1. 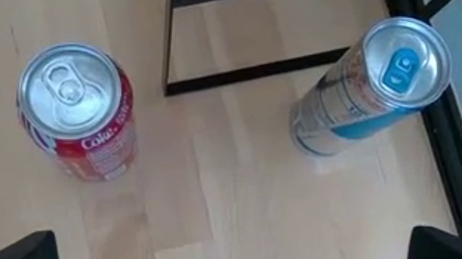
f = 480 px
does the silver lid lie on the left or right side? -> Left
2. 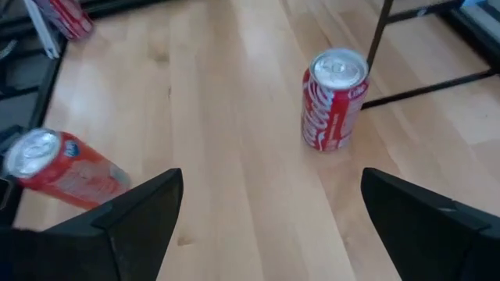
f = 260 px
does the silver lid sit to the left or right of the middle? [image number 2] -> Right
